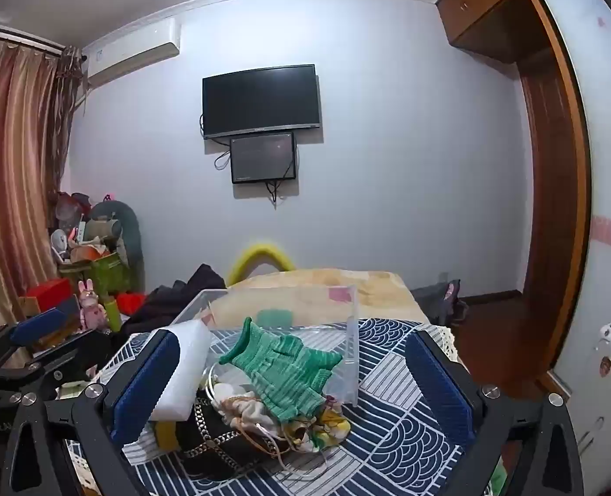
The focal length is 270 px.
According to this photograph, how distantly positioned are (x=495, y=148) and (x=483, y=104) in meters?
0.34

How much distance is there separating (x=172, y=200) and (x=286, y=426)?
1.77m

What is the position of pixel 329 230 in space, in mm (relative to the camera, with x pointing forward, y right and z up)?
(1716, 153, 111)

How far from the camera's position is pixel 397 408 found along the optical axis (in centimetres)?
24.7

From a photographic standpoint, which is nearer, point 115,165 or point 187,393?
point 187,393

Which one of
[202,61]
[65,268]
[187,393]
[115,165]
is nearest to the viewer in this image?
[187,393]

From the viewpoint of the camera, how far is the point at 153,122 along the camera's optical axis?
1.53m

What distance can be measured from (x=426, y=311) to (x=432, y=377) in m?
1.72

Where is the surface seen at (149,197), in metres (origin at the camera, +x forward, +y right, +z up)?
(1.646, -1.082, 0.364)

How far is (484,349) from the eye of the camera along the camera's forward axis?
1323 millimetres

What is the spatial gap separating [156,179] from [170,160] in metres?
0.17

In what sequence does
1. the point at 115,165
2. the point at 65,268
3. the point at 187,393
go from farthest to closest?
1. the point at 115,165
2. the point at 65,268
3. the point at 187,393

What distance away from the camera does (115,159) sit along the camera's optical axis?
1571 mm

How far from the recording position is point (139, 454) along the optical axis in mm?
190

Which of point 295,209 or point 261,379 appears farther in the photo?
point 295,209

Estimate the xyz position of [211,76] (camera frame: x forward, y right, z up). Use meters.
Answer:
(1.412, -0.583, 1.112)

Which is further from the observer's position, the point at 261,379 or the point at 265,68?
the point at 265,68

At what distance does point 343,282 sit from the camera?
988 millimetres

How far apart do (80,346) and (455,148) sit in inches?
79.87

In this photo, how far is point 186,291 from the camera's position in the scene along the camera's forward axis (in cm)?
99.2

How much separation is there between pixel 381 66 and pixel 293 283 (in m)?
1.54

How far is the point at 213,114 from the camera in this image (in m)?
1.48

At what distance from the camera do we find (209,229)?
1.71m
